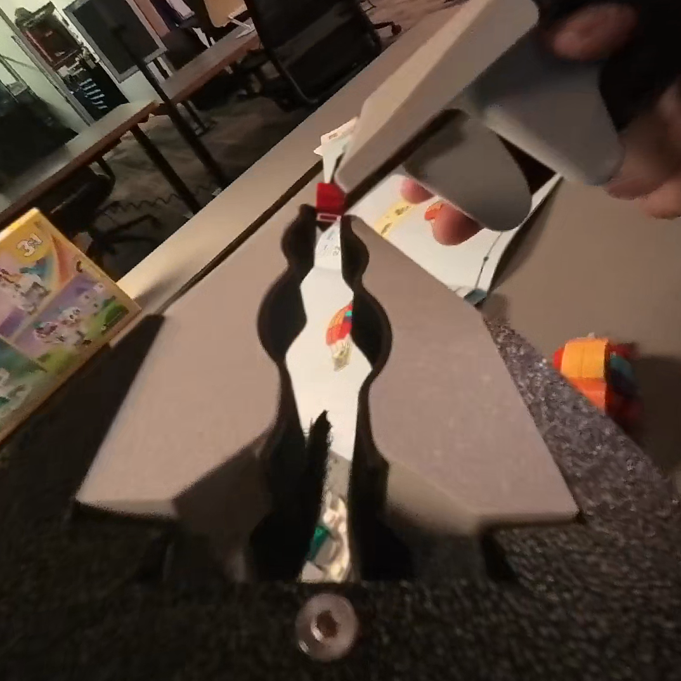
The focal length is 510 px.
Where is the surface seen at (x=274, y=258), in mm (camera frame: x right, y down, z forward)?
(-15, -19, 110)

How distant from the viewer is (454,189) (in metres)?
0.172

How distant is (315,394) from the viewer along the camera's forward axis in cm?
32.0

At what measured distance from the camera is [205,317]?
0.310 feet

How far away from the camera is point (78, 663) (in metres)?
0.051

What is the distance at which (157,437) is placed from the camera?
7.4 cm

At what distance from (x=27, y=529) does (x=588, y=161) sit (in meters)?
0.142

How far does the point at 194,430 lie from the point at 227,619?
2.8cm

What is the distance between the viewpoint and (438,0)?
3.515 m

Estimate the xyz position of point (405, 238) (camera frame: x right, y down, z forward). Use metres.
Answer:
(0.047, -0.079, 0.375)

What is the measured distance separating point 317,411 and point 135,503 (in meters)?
0.246

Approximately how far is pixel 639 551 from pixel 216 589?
0.159ft

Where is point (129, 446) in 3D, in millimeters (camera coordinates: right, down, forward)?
(-30, 14, 73)

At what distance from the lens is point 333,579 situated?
0.792ft

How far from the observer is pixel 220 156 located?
11.489ft

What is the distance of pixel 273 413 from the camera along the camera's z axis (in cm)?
7.8
